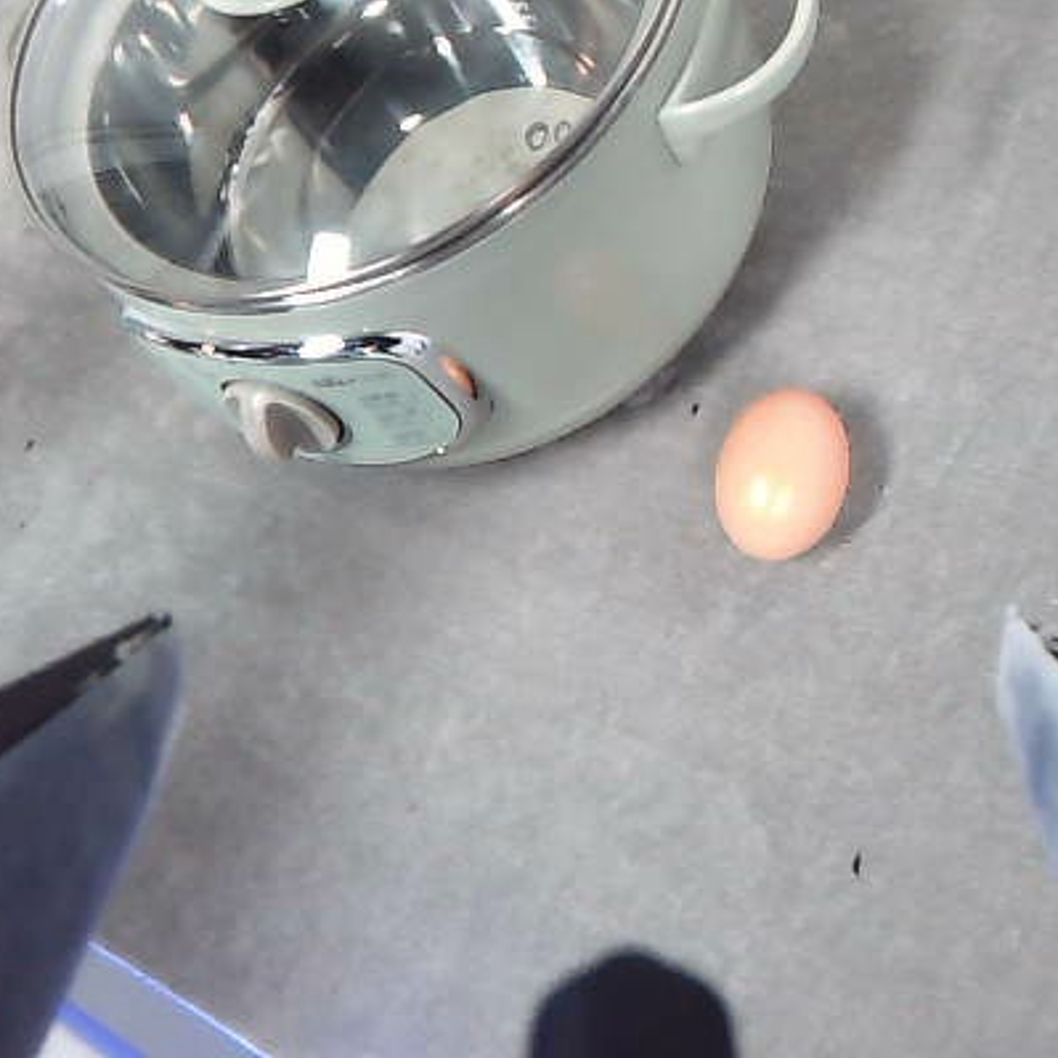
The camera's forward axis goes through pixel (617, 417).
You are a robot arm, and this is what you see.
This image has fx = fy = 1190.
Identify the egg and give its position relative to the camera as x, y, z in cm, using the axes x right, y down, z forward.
(5.2, 1.7, 37.6)
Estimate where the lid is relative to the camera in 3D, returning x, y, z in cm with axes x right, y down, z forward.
(-10.1, -15.4, 47.0)
